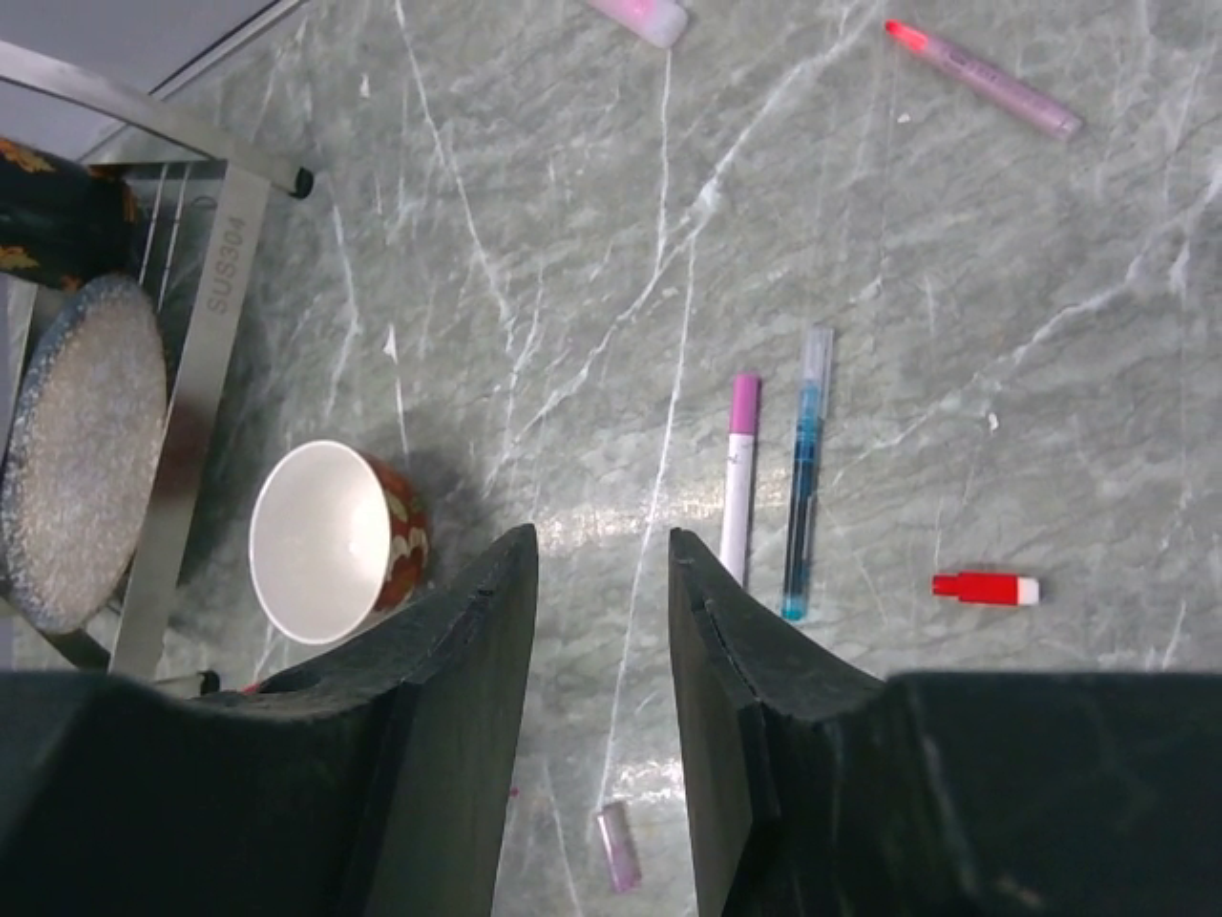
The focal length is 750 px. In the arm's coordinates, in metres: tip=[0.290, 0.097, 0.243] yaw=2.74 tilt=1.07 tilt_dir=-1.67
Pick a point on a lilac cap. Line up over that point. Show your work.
Lilac cap: pixel (745, 411)
Going straight down, the gripper lands at: (856, 544)
Gap right in the image ≈ -0.050 m
Gap up in the image ≈ 0.067 m
Image right, in the arm's axes = (cos(yaw), sin(yaw)) = (cos(2.74), sin(2.74)) = (-0.920, 0.391)
Image up, in the arm's axes = (-sin(yaw), cos(yaw)) = (-0.391, -0.920)
Move = gap right * image right + gap up * image up = -0.050 * (-0.920, 0.391) + 0.067 * (-0.391, -0.920) = (0.020, -0.081) m
Target = tip + move = (0.290, 0.097) + (0.020, -0.081) = (0.310, 0.016) m
Distance to move = sqrt(0.020^2 + (-0.081)^2) = 0.083 m
Lined up to begin with (within 0.02 m)? 0.083 >= 0.02, so no
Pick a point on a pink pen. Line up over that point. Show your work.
Pink pen: pixel (1016, 96)
Going straight down, the gripper lands at: (856, 544)
Gap right in the image ≈ 0.080 m
Gap up in the image ≈ 0.199 m
Image right, in the arm's axes = (cos(yaw), sin(yaw)) = (cos(2.74), sin(2.74)) = (-0.920, 0.391)
Image up, in the arm's axes = (-sin(yaw), cos(yaw)) = (-0.391, -0.920)
Move = gap right * image right + gap up * image up = 0.080 * (-0.920, 0.391) + 0.199 * (-0.391, -0.920) = (-0.151, -0.152) m
Target = tip + move = (0.290, 0.097) + (-0.151, -0.152) = (0.139, -0.055) m
Distance to move = sqrt((-0.151)^2 + (-0.152)^2) = 0.214 m
Lined up to begin with (within 0.02 m)? 0.214 >= 0.02, so no
